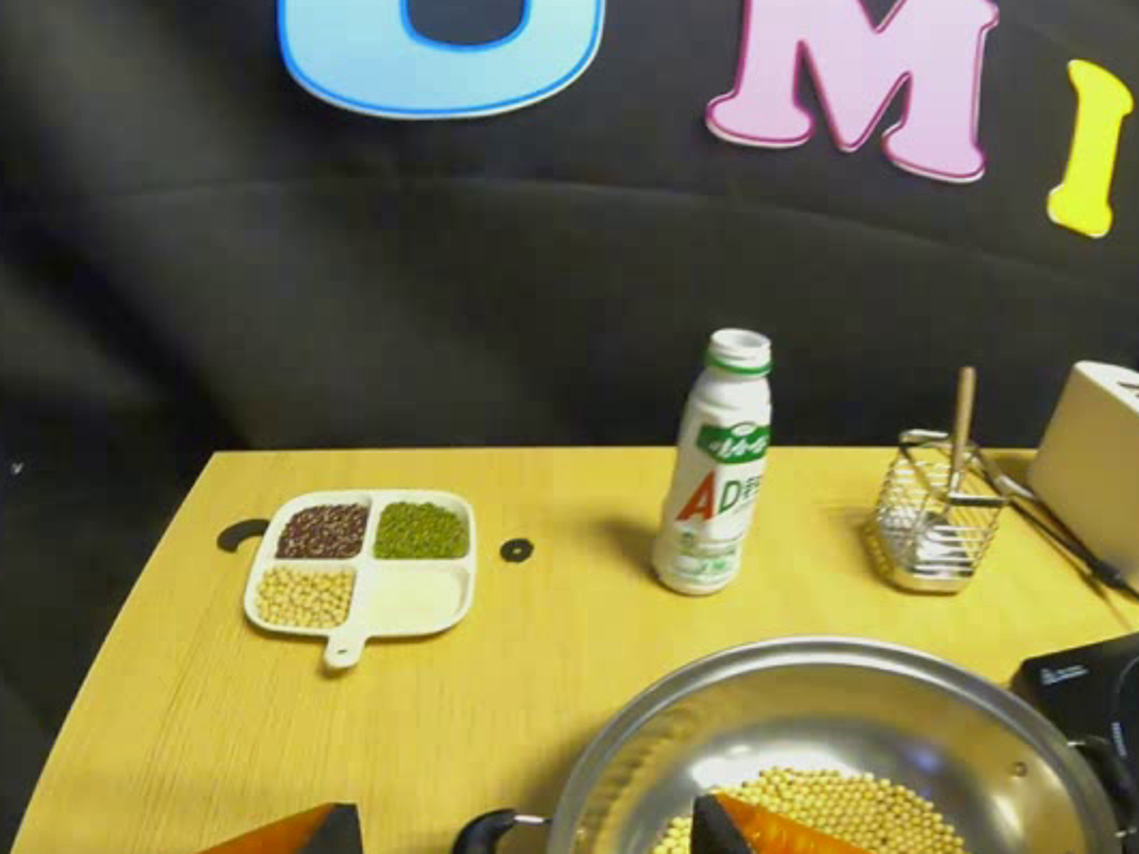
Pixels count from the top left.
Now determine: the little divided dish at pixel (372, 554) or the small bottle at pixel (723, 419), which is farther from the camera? The little divided dish
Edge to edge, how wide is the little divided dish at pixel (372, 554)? 16.2 cm
